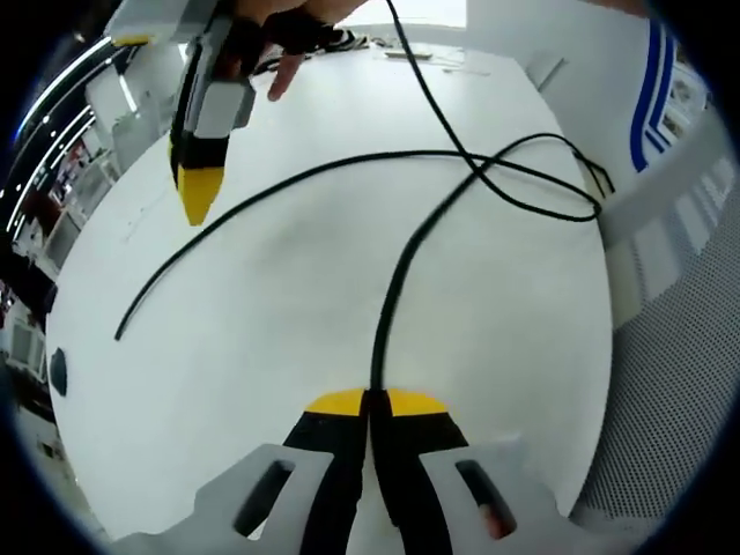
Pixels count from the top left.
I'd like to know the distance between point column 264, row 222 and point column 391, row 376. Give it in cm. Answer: 16.2 cm
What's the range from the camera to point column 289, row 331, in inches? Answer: 5.7 in
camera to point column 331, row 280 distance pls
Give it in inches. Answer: 6.3 in
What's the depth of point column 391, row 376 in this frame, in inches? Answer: 5.0 in
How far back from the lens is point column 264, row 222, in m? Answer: 0.196 m
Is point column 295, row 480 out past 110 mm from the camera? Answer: No
